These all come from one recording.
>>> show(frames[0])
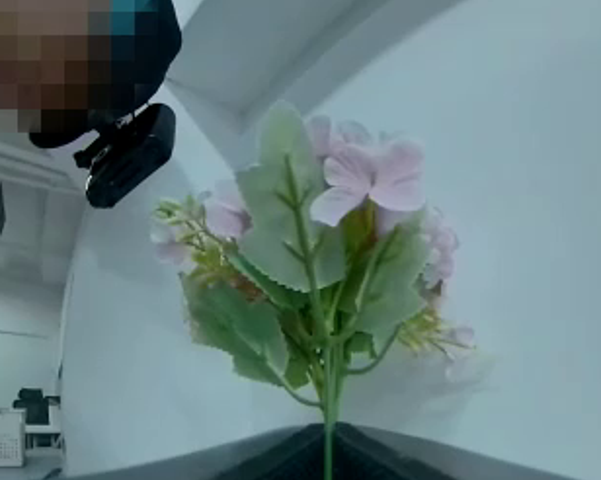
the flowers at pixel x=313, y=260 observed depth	4.0 in
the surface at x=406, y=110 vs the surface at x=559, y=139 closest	The surface at x=559, y=139
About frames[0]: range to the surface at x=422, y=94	9.2 in
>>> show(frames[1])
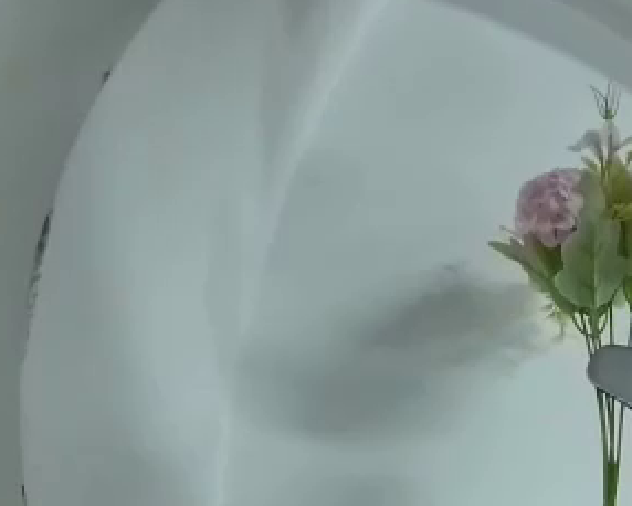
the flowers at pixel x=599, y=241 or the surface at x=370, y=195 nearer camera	The flowers at pixel x=599, y=241
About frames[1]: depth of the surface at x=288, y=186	12.0 in
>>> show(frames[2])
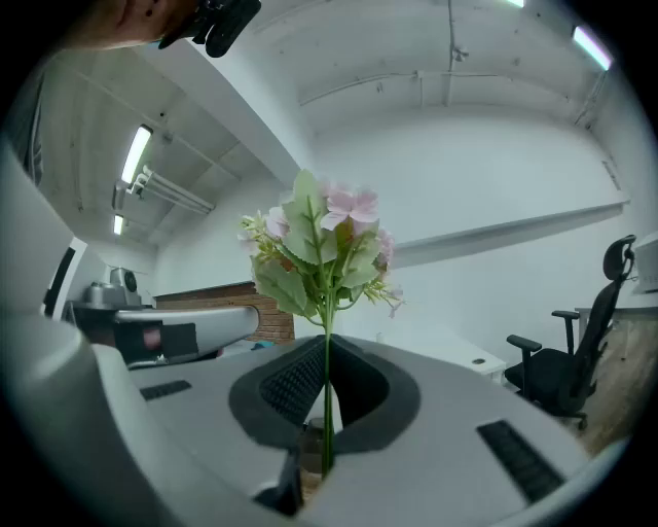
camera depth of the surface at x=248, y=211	58.5 in
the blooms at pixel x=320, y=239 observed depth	4.2 in
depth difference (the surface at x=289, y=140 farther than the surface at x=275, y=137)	5.3 in
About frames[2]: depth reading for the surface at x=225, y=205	66.3 in
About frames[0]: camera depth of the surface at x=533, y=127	6.3 in
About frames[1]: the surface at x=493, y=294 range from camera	10.1 in
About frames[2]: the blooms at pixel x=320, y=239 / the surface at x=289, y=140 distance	44.0 in
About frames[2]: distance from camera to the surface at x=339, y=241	4.4 in
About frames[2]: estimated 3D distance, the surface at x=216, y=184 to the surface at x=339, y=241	95.4 in
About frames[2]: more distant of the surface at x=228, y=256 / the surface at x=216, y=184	The surface at x=216, y=184
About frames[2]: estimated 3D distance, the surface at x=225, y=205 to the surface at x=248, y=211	20.8 in
